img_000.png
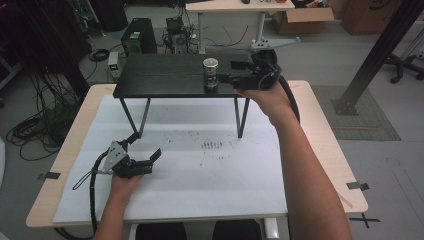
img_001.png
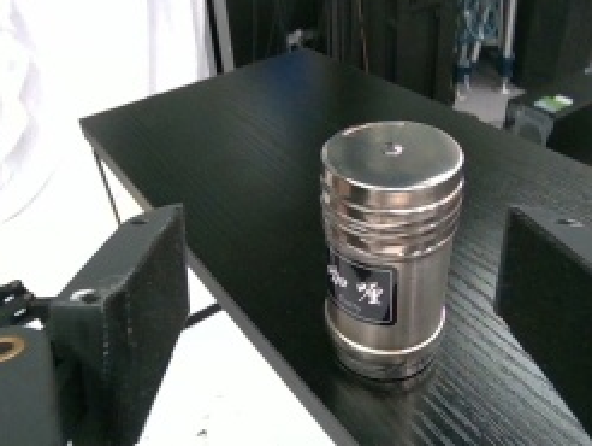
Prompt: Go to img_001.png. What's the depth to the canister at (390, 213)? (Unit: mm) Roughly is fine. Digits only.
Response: 139

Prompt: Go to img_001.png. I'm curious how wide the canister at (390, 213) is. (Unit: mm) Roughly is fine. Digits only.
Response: 35

